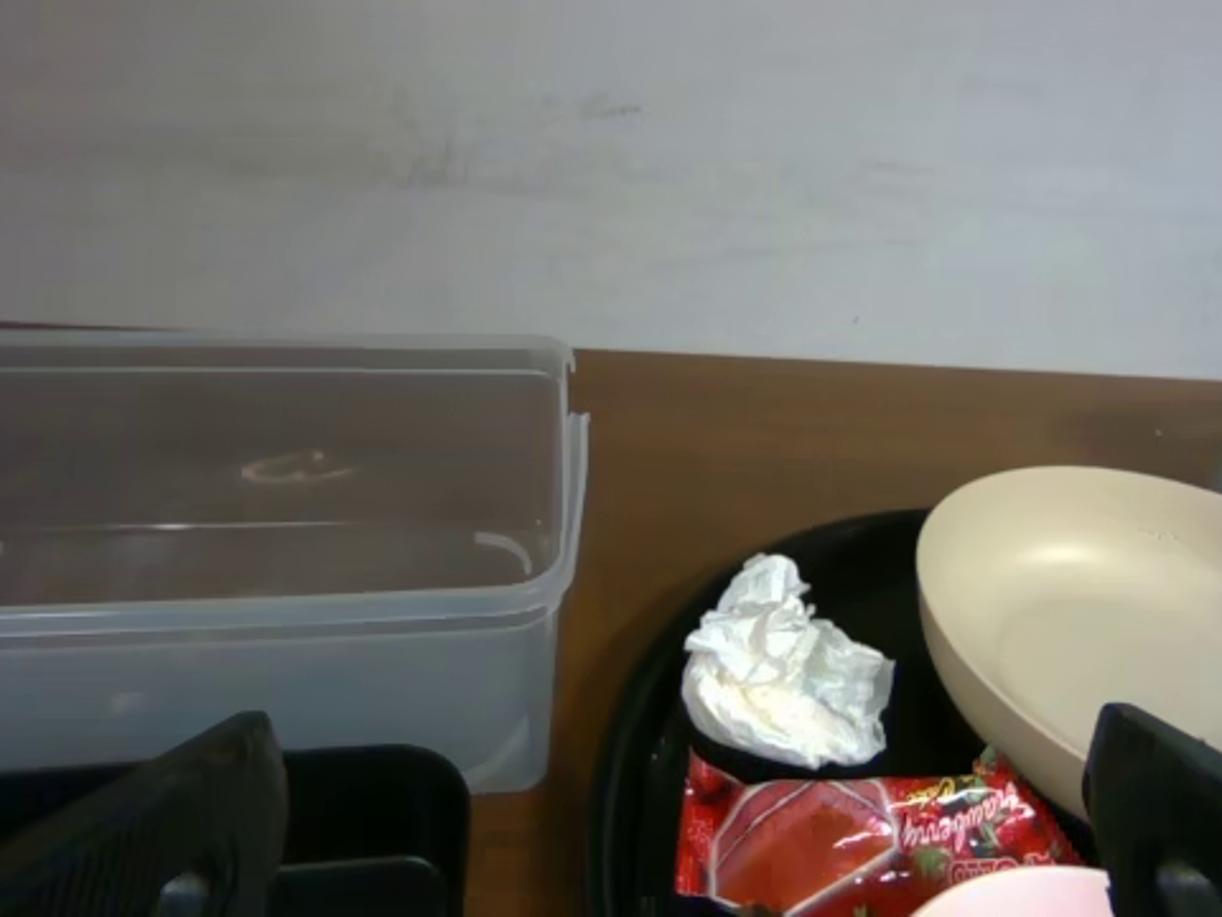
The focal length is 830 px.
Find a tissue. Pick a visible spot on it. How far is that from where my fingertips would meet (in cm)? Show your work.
Where the fingertips would meet: pixel (690, 752), depth ≈ 9.5 cm
Tissue: pixel (787, 686), depth ≈ 29.7 cm
Forward = object depth - fingertip depth = 29.7 - 9.5 = 20.2 cm
Right of the fingertips ≈ 3.3 cm
Down from the fingertips ≈ 4.8 cm
Total distance = sqrt(forward^2 + right^2 + down^2) = sqrt(20.2^2 + 3.3^2 + 4.8^2) = 21.0 cm
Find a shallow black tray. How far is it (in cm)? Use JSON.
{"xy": [375, 849], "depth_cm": 25.7}
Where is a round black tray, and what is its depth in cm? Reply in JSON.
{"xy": [856, 556], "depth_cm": 41.0}
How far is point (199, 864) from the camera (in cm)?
7.9
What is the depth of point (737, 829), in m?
0.249
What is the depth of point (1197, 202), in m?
0.587
